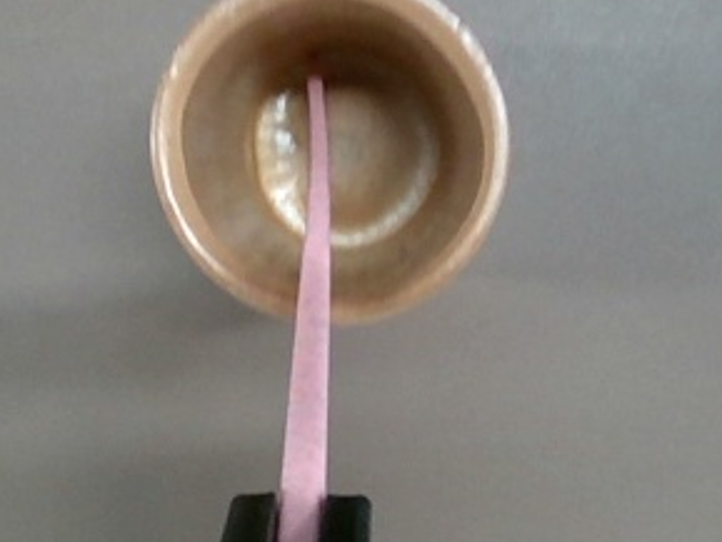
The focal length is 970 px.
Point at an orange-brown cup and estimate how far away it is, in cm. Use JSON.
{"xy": [383, 193], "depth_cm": 32.6}
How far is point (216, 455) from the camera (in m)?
0.345
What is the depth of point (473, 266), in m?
0.340
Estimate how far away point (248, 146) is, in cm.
31.5
